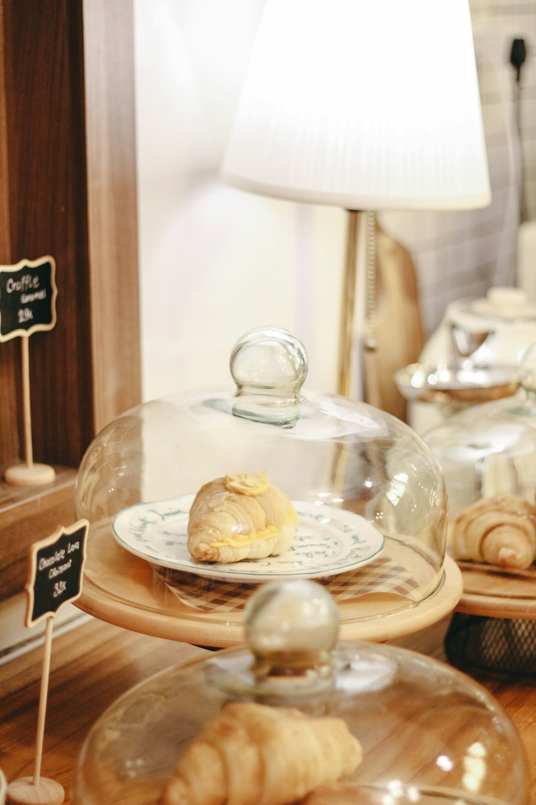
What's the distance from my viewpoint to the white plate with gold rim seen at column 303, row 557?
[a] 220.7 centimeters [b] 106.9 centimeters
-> [b] 106.9 centimeters
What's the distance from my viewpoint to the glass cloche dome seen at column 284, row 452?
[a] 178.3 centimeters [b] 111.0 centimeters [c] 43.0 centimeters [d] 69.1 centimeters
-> [b] 111.0 centimeters
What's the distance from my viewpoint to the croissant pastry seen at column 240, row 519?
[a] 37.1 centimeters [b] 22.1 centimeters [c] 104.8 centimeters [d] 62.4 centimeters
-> [c] 104.8 centimeters
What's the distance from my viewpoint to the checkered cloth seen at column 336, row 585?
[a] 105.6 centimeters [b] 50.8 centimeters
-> [a] 105.6 centimeters
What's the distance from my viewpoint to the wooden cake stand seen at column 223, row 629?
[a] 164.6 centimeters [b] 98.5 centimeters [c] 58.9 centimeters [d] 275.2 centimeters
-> [b] 98.5 centimeters
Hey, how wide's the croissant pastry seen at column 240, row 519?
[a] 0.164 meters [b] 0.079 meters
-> [b] 0.079 meters
